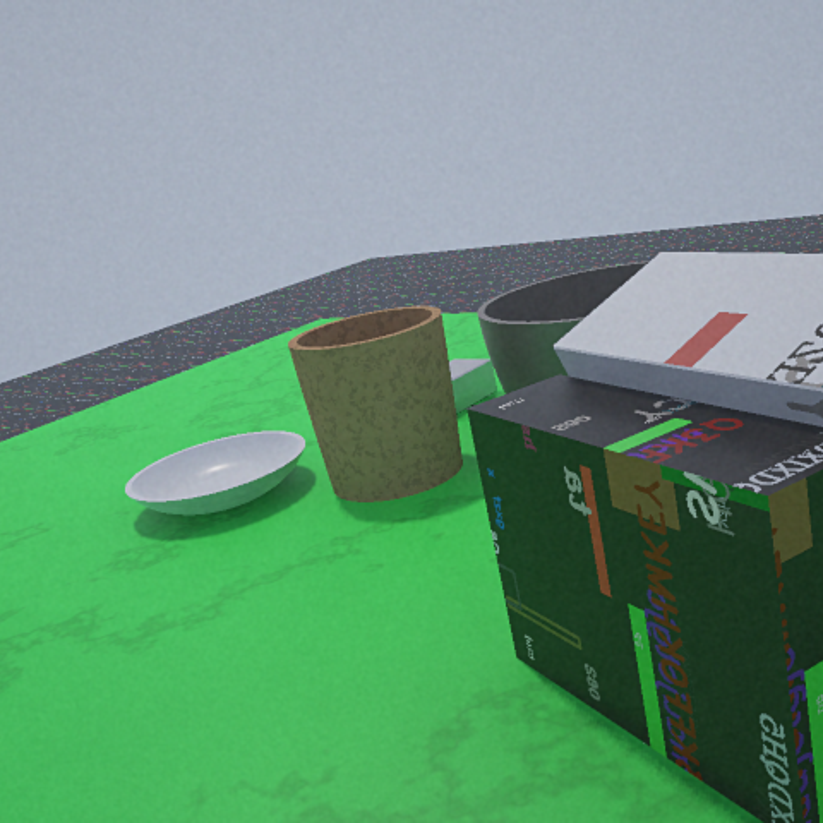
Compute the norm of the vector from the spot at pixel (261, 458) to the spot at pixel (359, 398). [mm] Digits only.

118

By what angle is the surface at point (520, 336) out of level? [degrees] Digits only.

87

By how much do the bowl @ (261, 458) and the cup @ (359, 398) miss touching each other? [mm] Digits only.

13

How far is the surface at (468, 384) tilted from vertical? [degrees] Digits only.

1

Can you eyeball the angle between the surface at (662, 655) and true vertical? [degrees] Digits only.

0

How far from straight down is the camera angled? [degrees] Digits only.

74

